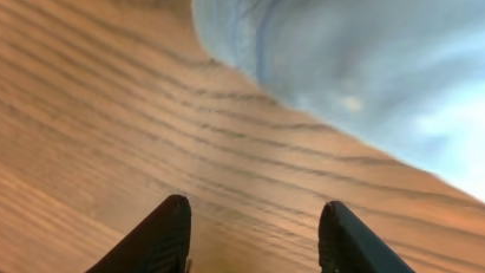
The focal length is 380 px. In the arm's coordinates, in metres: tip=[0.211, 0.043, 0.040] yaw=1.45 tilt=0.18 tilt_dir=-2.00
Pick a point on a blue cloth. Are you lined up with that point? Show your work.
Blue cloth: at (423, 13)
Spot straight below the gripper: (279, 118)
Gap right in the image: about 0.043 m
Gap up in the image: about 0.042 m
Image right, in the arm's axes = (cos(yaw), sin(yaw)) = (cos(1.45), sin(1.45)) = (0.121, 0.993)
Image up, in the arm's axes = (-sin(yaw), cos(yaw)) = (-0.993, 0.121)
Move = gap right * image right + gap up * image up = 0.043 * (0.121, 0.993) + 0.042 * (-0.993, 0.121) = (-0.037, 0.048) m
Goal = tip + move = (0.211, 0.043) + (-0.037, 0.048) = (0.174, 0.091) m
Length of the move = sqrt((-0.037)^2 + 0.048^2) = 0.061 m
Lined up (within 0.02 m)? 0.061 >= 0.02, so no
